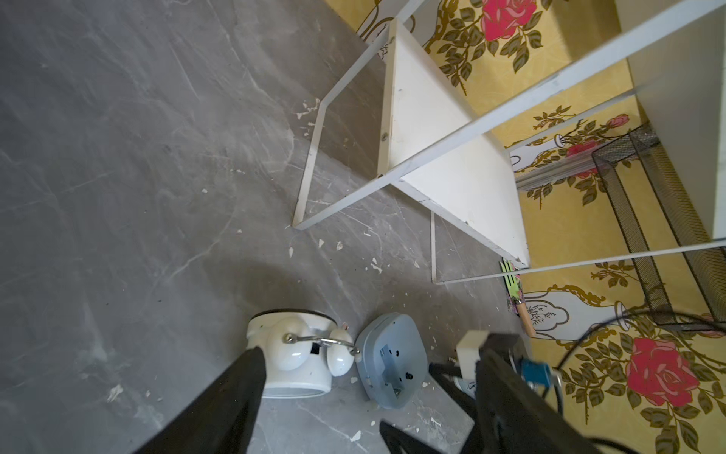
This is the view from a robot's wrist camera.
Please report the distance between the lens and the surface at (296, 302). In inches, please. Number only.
11.3
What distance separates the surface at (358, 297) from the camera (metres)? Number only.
0.347
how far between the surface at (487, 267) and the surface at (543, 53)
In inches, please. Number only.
18.6
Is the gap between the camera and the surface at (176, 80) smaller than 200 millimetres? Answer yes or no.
No
